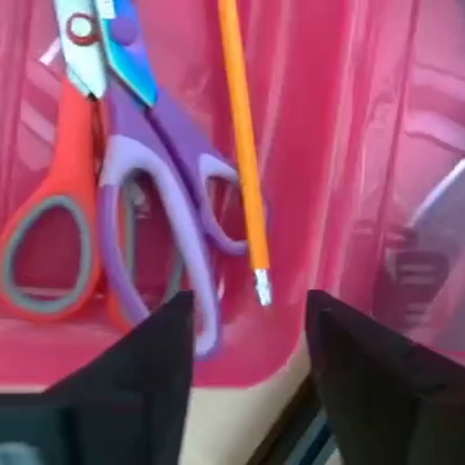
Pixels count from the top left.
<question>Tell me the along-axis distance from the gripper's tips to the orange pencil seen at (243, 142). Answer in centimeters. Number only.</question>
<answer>7.7</answer>
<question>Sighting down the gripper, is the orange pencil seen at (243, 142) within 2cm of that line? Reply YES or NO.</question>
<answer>NO</answer>
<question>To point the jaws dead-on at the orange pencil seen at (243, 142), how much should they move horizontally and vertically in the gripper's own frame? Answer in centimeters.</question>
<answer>right by 0.3; up by 3.0</answer>
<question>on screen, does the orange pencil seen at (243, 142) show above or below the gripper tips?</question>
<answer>above</answer>
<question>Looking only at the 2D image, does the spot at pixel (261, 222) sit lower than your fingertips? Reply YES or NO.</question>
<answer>NO</answer>
